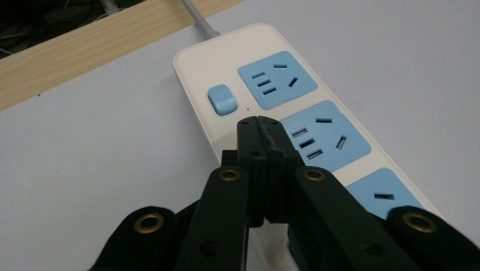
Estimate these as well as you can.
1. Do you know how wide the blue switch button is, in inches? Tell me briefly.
Approximately 0.5 in.
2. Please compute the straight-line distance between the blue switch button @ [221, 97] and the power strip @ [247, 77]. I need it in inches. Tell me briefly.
0.8 in or so.
